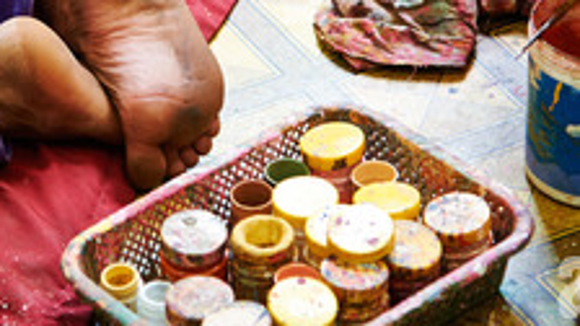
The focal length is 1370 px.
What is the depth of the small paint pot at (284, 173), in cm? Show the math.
Edges: (265, 179), (306, 165)
Physical size ≈ 7.3 cm
Apparent size = √((306 - 265)² + (179 - 165)²) = 43 px
Depth = focal length · physical size / apparent size = 1370 · 7.3 / 43 = 232.6 cm
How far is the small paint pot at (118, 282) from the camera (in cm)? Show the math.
Edges: (124, 261), (124, 304)
Physical size ≈ 6.7 cm
Apparent size = 304 - 261 = 43 px
Depth = focal length · physical size / apparent size = 1370 · 6.7 / 43 = 213.5 cm
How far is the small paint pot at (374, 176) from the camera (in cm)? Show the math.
Edges: (351, 181), (397, 169)
Physical size ≈ 7.9 cm
Apparent size = √((397 - 351)² + (181 - 169)²) = 48 px
Depth = focal length · physical size / apparent size = 1370 · 7.9 / 48 = 225.5 cm
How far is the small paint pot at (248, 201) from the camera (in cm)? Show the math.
Edges: (243, 179), (242, 219)
Physical size ≈ 6.6 cm
Apparent size = √((243 - 242)² + (219 - 179)²) = 40 px
Depth = focal length · physical size / apparent size = 1370 · 6.6 / 40 = 226.1 cm
